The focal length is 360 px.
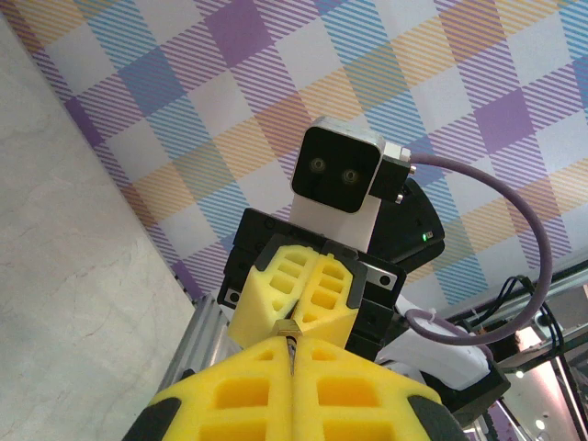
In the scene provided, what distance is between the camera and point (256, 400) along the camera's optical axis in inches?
2.83

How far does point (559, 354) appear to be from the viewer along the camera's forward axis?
0.56 metres

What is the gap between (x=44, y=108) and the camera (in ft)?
1.68

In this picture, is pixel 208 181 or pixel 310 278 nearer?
pixel 310 278

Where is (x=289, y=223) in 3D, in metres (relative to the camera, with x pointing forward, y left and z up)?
(0.208, -0.001, -0.001)

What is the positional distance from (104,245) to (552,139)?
776 millimetres

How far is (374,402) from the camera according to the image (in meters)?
0.07

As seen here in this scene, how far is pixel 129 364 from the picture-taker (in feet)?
1.42

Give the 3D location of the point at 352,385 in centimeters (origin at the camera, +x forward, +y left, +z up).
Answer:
(7.1, -1.3, -3.2)

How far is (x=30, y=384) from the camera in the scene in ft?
1.03

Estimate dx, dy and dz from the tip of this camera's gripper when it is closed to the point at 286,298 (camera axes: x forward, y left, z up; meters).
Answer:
(0.055, 0.002, 0.004)

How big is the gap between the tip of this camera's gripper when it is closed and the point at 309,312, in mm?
51

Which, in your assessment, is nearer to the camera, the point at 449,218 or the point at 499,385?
the point at 499,385

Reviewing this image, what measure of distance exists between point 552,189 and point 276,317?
749 millimetres

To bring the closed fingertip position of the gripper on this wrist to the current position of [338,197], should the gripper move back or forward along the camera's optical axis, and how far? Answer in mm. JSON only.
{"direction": "forward", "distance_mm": 103}

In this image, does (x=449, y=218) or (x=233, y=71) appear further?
(x=449, y=218)

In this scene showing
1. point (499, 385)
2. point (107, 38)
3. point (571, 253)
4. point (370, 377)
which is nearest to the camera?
point (370, 377)

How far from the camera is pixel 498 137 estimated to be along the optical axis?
653 millimetres

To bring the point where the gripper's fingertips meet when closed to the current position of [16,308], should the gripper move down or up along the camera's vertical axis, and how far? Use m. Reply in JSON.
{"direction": "down", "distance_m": 0.046}

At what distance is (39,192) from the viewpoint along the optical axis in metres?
0.43

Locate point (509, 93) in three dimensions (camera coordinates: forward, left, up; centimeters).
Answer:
(62.9, -38.9, 22.6)

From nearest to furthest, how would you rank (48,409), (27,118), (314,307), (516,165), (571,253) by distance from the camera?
1. (314,307)
2. (48,409)
3. (27,118)
4. (516,165)
5. (571,253)

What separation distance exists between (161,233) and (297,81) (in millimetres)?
385

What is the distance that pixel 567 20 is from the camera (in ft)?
1.94

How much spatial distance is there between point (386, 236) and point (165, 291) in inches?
17.06

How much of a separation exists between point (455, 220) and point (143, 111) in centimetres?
61.9

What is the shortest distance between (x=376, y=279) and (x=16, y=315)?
0.33 metres
